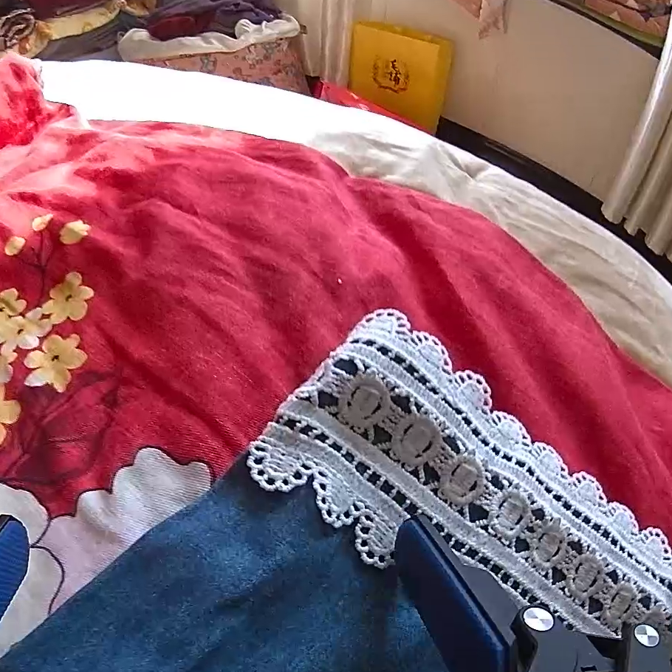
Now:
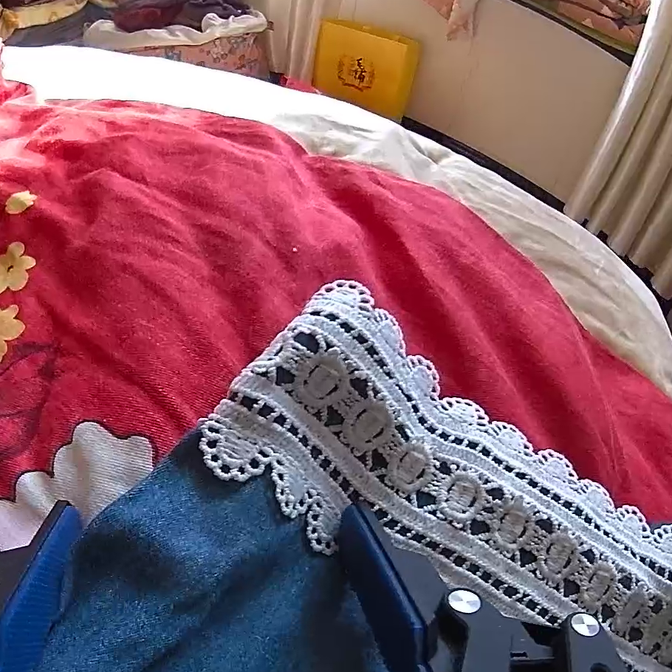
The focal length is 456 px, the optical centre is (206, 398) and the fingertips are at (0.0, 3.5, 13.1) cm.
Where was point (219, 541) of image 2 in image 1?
[260, 550]
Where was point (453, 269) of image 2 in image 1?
[490, 294]
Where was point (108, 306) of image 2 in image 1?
[166, 338]
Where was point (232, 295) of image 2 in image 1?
[282, 327]
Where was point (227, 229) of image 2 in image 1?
[275, 261]
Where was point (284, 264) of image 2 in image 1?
[330, 294]
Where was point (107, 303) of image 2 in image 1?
[165, 336]
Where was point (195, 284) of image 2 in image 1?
[247, 317]
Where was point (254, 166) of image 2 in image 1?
[298, 195]
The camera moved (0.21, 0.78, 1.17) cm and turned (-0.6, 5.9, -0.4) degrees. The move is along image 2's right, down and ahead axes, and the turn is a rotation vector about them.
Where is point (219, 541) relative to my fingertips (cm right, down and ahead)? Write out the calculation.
Match in image 1: (260, 550)
Lens distortion: too large to triangulate
Depth ~ 9.8 cm
Right of the camera = (x - centre x) * depth / focal length = (219 - 206) * 9.8 / 456 = 0.3 cm
Down from the camera = (y - centre y) * depth / focal length = (541 - 398) * 9.8 / 456 = 3.1 cm
Offset = (right, down, depth) - fingertips = (0.3, 3.1, 9.8) - (0.0, 3.5, 13.1) = (0.3, -0.4, -3.3) cm
Is that point where the fingertips would close? maybe
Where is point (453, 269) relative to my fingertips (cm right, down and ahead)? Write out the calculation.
Match in image 1: (490, 294)
Lens distortion: large, but it mostly cancels out here
Corrected for the turn = (490, 294) rotated by (0.6, -5.9, 0.4) degrees = (430, 297)
Parallax in y = 297 - 269 = 28 px
Pixels from centre = 297 - 398 = -101 px
Depth = (focal length * move down - pixels from centre * move ahead) / parallax = (456 * 0.78 - (-101) * 1.17) / 28 = (355.68 - (-118.17)) / 28 = 473.85 / 28 = 16.9 cm
Right of the camera ~ 10.6 cm
Down from the camera ~ -5.5 cm
Offset = (right, down, depth) - fingertips = (10.6, -5.5, 16.9) - (0.0, 3.5, 13.1) = (10.6, -9.0, 3.8) cm
Is that point where the fingertips would close? no
